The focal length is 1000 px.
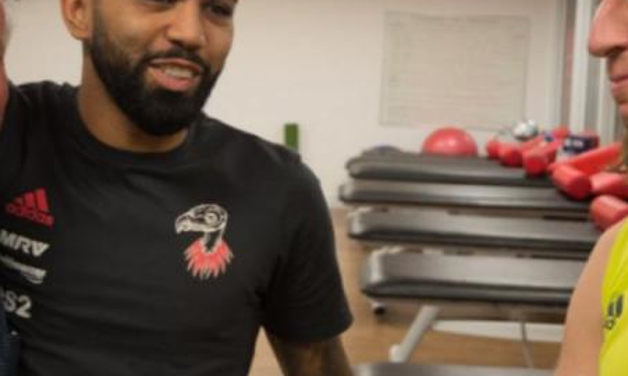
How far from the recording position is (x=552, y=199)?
631 centimetres

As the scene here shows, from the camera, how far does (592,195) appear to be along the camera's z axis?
20.0 ft

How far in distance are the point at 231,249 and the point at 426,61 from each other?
980 cm

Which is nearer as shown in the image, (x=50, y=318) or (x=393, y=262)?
(x=50, y=318)

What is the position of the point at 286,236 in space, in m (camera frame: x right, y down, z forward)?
(-0.05, 0.08, 1.63)

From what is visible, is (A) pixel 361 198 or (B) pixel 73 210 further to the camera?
(A) pixel 361 198

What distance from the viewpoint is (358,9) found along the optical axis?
11199mm

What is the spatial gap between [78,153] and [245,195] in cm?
27

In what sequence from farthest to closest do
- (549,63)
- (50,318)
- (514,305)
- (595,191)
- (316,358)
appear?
(549,63)
(595,191)
(514,305)
(316,358)
(50,318)

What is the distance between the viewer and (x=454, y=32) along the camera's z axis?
1111cm

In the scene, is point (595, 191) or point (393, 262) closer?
point (393, 262)

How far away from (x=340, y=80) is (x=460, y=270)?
23.9ft

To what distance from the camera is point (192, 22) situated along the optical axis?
5.13 feet

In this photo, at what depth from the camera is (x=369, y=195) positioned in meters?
6.64

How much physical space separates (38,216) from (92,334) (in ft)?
0.65

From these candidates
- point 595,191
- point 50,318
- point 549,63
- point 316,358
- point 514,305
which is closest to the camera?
point 50,318

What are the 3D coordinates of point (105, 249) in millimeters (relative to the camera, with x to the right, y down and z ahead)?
(-317, 94, 1519)

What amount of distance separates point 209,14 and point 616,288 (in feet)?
2.46

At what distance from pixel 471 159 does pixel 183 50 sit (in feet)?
25.0

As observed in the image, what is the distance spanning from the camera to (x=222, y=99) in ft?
37.1

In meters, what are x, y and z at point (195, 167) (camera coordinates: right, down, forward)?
(-0.19, -0.03, 1.61)

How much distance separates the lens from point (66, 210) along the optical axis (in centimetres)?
153

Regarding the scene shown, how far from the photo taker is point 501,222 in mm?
5238
